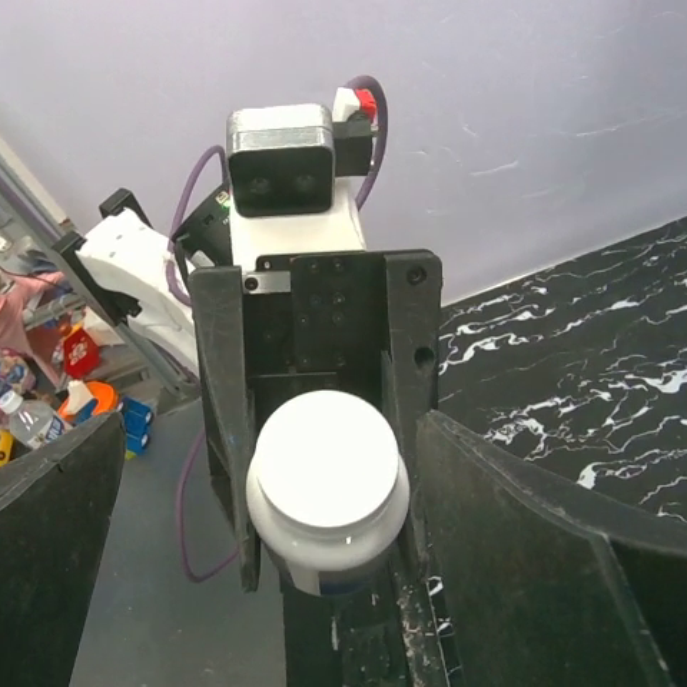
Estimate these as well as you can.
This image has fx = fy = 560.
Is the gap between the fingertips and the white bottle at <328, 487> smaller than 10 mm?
No.
